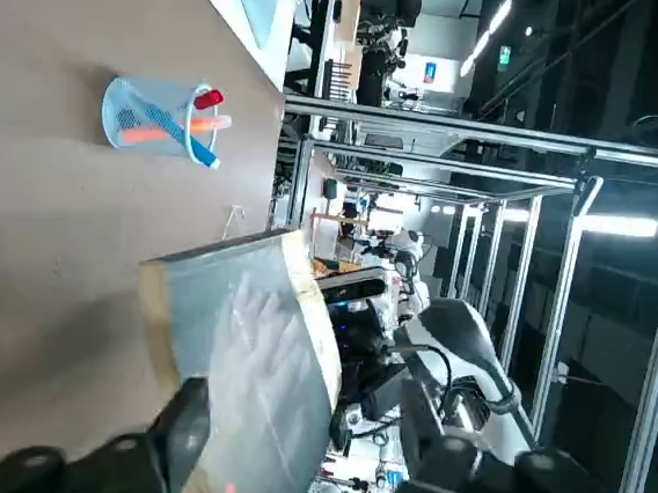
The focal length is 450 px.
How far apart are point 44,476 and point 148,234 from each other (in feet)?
1.886

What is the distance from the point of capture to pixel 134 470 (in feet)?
0.302

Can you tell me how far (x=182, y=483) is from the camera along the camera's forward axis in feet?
0.387

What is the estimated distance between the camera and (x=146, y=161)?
592 millimetres

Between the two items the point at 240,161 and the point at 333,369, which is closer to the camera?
the point at 333,369

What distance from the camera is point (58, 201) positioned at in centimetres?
44.0

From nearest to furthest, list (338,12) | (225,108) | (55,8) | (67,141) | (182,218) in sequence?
1. (55,8)
2. (67,141)
3. (182,218)
4. (225,108)
5. (338,12)

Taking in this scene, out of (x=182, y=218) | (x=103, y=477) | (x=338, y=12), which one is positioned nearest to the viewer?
(x=103, y=477)

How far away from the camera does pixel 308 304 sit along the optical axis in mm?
324

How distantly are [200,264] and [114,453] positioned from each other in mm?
128

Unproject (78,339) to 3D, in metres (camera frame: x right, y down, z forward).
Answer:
(-0.285, 0.106, 0.507)

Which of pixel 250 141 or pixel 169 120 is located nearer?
pixel 169 120

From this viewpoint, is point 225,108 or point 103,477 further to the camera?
point 225,108

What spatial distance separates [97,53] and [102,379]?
15.27 inches

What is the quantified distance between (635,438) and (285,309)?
4.623ft

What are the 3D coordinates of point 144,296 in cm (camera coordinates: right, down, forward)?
(-8.1, 2.2, 19.8)

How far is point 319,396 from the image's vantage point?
31.6 centimetres

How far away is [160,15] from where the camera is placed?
56.8 centimetres

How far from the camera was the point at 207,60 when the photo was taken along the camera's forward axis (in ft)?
2.409

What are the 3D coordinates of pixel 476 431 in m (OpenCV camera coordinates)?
(0.229, 0.287, 0.690)

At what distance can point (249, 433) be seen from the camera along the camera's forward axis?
230 millimetres

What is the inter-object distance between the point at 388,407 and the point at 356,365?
0.048 meters

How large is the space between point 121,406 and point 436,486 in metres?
0.657
